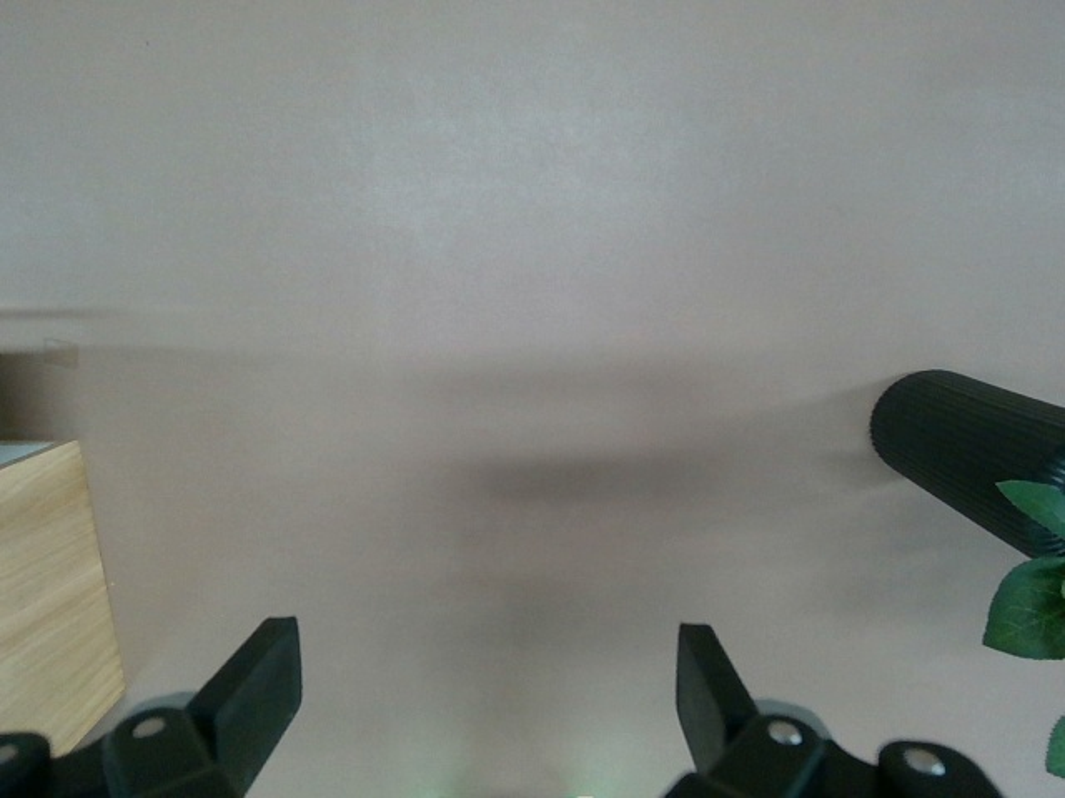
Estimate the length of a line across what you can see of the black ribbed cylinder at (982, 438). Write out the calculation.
Physical size ≈ 9.4 cm
Endpoints: (959, 510), (999, 388)
Apparent size = √((999 - 959)² + (510 - 388)²) = 128 px
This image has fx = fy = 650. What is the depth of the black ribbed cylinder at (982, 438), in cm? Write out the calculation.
Distance = focal length × physical size / apparent size = 650 × 9.4 / 128 = 47.7 cm
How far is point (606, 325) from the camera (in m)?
0.529
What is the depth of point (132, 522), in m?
0.577
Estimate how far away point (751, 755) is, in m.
0.101
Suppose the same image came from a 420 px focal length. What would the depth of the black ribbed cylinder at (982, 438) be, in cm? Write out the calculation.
Distance = focal length × physical size / apparent size = 420 × 9.4 / 128 = 30.8 cm
